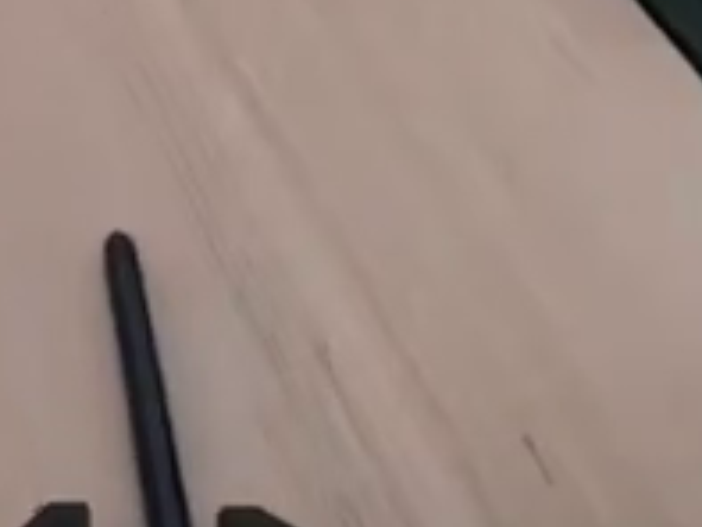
1. Depth estimate for the spot at pixel (333, 322), please.
5.1 inches
2. Depth estimate for the spot at pixel (326, 83), please.
5.9 inches
3. Depth estimate for the spot at pixel (443, 496), please.
4.7 inches
4. Depth estimate for the spot at pixel (636, 204), please.
5.8 inches
5. Depth estimate for the spot at pixel (536, 325), please.
5.3 inches
6. Depth estimate for the spot at pixel (23, 65), please.
5.5 inches
